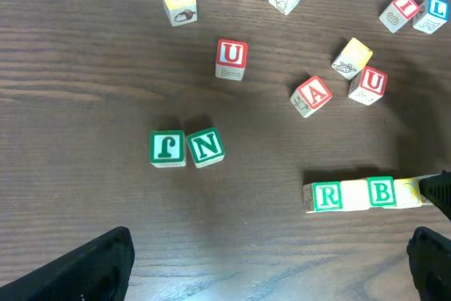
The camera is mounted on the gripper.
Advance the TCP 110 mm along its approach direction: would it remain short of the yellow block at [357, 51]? Yes.
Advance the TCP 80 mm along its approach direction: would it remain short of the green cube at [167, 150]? Yes.
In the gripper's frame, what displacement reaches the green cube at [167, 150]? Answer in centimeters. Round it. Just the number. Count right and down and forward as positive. -9, 5, 16
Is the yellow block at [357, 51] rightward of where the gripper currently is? Yes.
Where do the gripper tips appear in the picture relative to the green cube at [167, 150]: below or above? Below.
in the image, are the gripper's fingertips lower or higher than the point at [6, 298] Higher.
